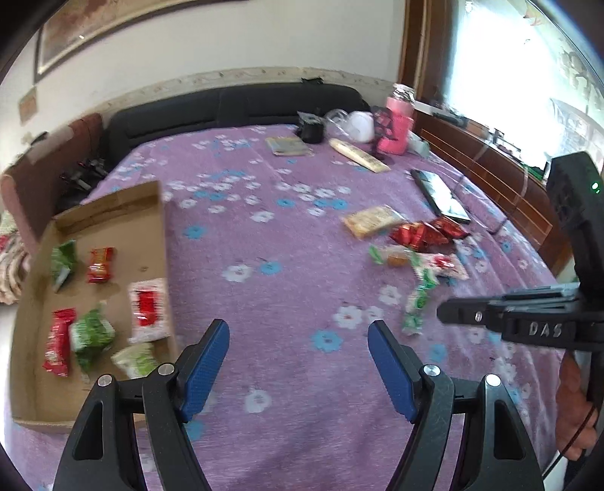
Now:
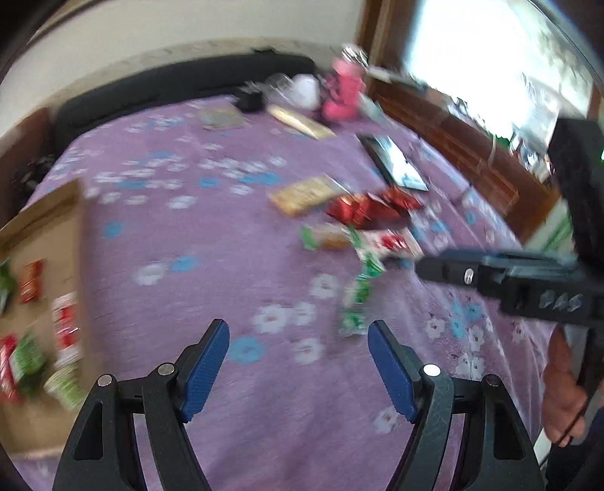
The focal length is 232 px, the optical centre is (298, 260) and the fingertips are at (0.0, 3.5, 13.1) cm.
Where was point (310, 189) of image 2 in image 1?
[376, 217]
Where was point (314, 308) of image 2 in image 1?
[382, 311]
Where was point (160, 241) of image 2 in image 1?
[244, 247]
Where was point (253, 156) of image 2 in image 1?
[321, 183]
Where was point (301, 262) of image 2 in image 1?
[371, 275]
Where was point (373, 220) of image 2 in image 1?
[427, 243]
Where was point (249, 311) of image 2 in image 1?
[329, 309]
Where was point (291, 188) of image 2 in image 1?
[359, 214]
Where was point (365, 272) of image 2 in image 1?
[423, 284]
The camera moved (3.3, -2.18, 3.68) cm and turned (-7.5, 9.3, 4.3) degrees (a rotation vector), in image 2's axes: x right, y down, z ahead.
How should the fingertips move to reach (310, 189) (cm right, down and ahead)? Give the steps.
In image 1: (376, 217)
Lens distortion: too large to triangulate
Depth ≈ 25.2 cm
Right of the camera ≈ 1.4 cm
Down from the camera ≈ -7.9 cm
Offset = (right, down, depth) - fingertips = (1.4, -7.9, 25.2) - (0.0, 3.5, 13.1) = (1.4, -11.4, 12.1) cm
Between the fingers? no
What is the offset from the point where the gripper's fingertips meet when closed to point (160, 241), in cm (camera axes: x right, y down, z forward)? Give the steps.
In image 1: (244, 247)
Lens distortion: too large to triangulate
Depth ≈ 19.3 cm
Right of the camera ≈ -13.2 cm
Down from the camera ≈ -1.8 cm
Offset = (right, down, depth) - fingertips = (-13.2, -1.8, 19.3) - (0.0, 3.5, 13.1) = (-13.2, -5.3, 6.2) cm
Between the fingers? no
